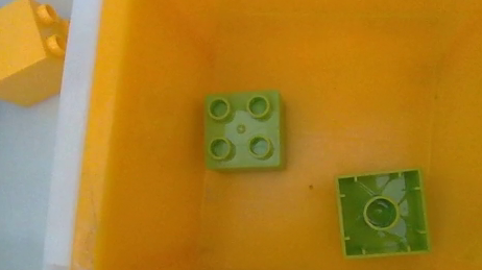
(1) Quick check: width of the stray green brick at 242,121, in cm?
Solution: approx. 3.2 cm
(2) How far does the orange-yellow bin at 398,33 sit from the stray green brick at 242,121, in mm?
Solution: approx. 78 mm
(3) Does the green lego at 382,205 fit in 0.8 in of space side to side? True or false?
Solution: false
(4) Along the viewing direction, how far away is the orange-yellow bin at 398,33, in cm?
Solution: approx. 17.6 cm
